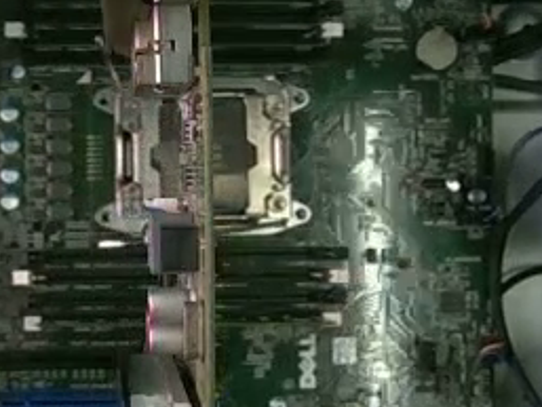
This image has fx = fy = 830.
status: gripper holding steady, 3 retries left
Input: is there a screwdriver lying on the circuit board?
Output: no, there's no screwdriver on the board.
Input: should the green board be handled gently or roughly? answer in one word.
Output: gently
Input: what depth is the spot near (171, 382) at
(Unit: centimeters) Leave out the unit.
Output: 14.2
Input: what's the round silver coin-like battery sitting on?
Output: the green circuit board
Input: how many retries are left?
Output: there are 3 retries left.
